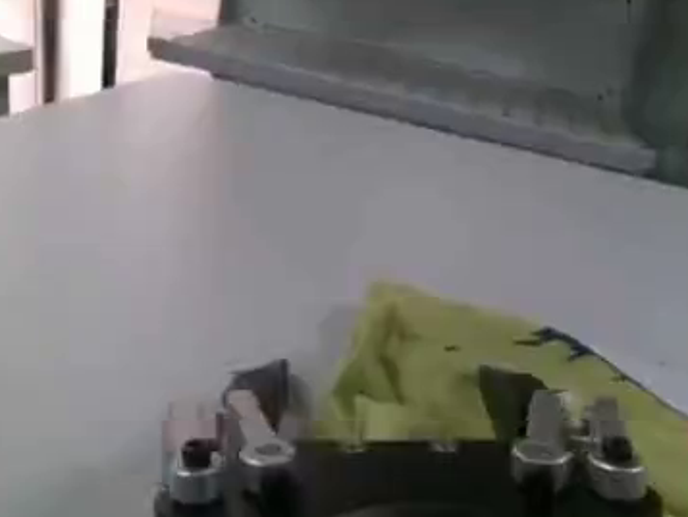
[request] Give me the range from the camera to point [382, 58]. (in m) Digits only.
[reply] 1.324
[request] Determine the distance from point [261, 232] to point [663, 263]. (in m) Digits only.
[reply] 0.255
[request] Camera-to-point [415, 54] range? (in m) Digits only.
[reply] 1.395
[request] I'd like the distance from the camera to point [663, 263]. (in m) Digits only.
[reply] 0.401
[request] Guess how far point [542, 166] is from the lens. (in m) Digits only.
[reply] 0.562
